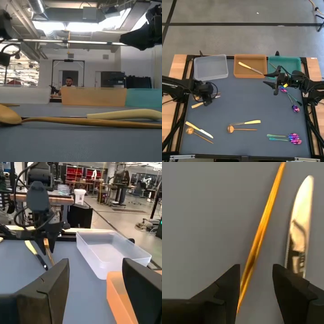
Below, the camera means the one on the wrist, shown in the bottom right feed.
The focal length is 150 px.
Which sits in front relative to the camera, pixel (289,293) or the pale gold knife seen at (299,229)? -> I'd say pixel (289,293).
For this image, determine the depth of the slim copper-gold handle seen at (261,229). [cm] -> 12.1 centimetres or so.
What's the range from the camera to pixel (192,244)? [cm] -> Somewhere near 12.3 centimetres.
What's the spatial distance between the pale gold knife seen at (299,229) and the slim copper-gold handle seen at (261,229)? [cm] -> roughly 3.1 centimetres
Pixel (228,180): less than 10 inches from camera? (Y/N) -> Y
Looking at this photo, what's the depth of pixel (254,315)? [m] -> The camera is 0.125 metres from pixel (254,315).
